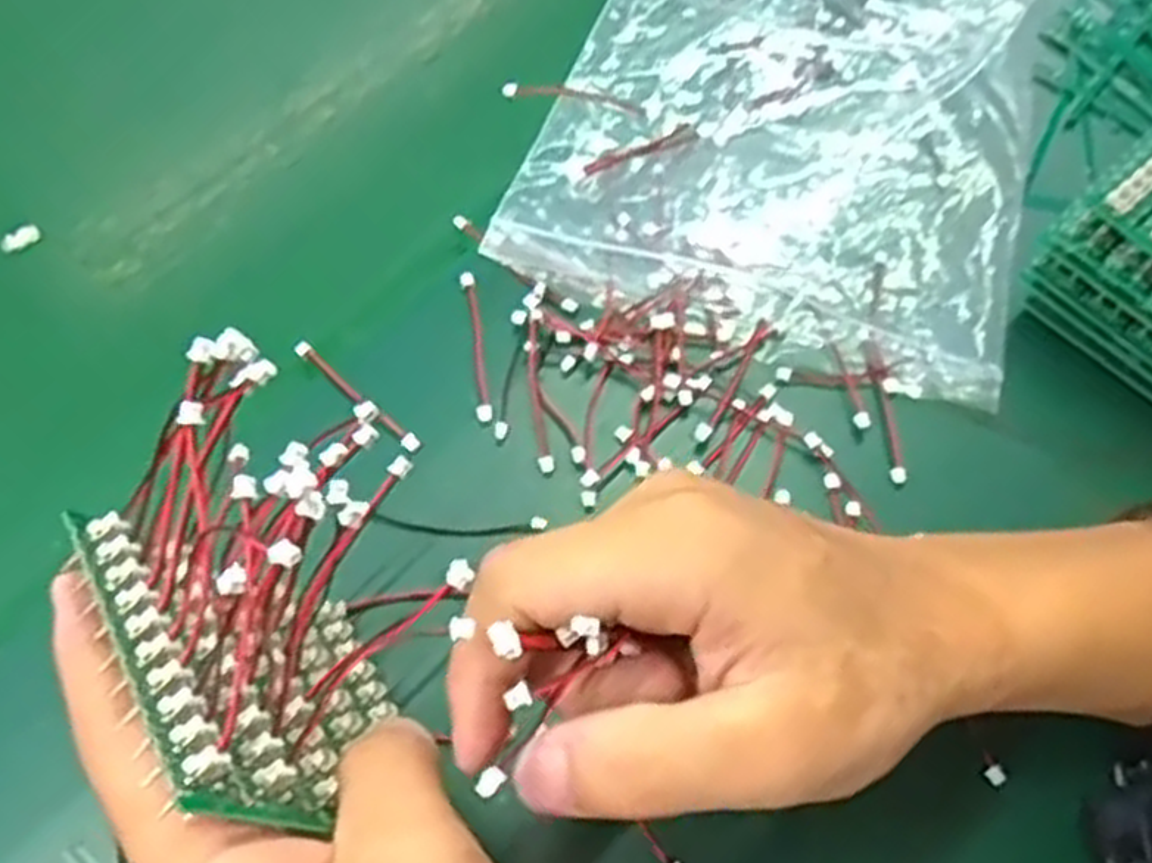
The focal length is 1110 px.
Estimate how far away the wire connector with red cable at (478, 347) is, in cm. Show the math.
Edge pixels: (466, 271), (485, 424)
Actual size ≈ 5.1 cm
Apparent size = √((485 − 466)² + (424 − 271)²) = 154 px
Distance from the camera = focal length × actual size / apparent size = 1110 × 5.1 / 154 = 36.8 cm
